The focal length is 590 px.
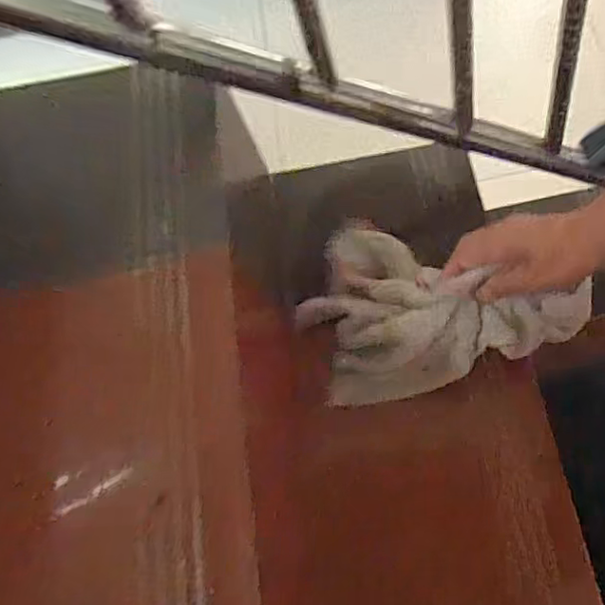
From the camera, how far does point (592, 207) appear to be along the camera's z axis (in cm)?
42.4

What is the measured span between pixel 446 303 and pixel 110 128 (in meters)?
0.371

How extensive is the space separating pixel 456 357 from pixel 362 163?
292 mm

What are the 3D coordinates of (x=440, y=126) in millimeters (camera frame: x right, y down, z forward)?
(141, -175, 572)

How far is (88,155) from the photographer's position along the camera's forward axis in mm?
638

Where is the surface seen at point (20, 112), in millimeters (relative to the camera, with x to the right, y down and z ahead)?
(-239, -170, 600)

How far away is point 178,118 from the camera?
0.638 m

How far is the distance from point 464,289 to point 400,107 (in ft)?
0.635

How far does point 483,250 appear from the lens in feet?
1.554

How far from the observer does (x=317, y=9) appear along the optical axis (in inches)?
18.26

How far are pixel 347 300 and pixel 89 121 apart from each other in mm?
297

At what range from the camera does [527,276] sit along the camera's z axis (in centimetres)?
46.0

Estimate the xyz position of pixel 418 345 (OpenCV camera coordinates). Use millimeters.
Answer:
(105, 36, 503)

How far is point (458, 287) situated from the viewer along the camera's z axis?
484 millimetres

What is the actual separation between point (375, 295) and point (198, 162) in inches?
9.77

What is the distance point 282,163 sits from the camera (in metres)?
0.686

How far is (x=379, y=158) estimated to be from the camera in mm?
689
